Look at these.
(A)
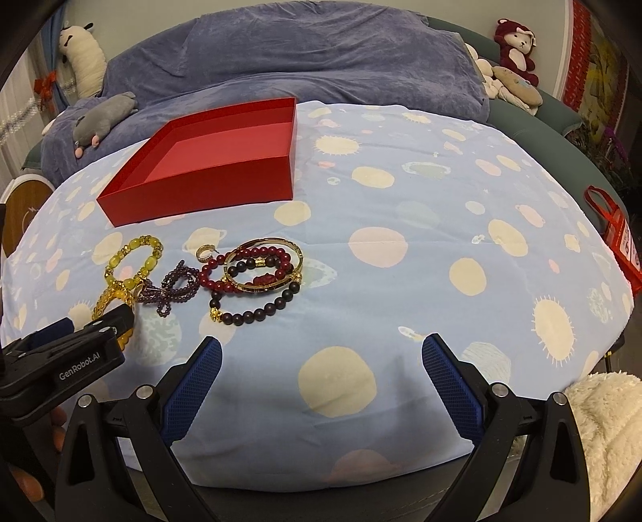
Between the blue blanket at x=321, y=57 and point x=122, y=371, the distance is 54.0 inches.
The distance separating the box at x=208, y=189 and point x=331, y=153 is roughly 6.5 inches.
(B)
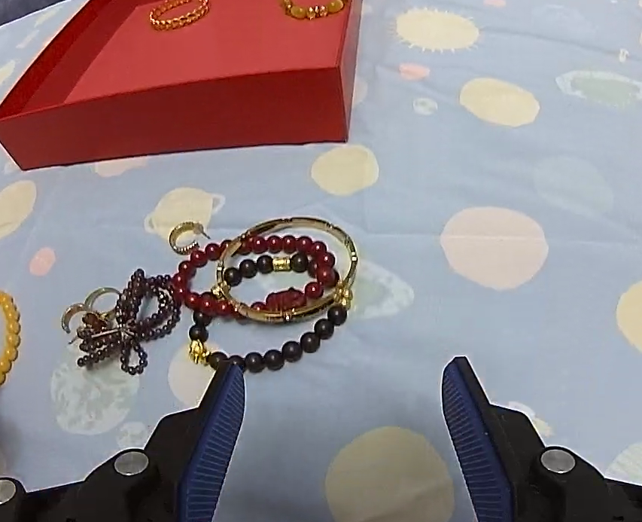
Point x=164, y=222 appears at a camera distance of 9.3 inches.
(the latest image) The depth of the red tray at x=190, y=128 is 9.7 inches.
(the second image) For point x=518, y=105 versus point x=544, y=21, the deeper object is point x=544, y=21.
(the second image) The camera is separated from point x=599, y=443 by 5.7 inches.
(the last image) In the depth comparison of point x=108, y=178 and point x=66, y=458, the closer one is point x=66, y=458.
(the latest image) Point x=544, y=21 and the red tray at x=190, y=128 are 10.9 inches apart.
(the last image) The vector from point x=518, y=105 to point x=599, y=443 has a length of 7.6 inches.
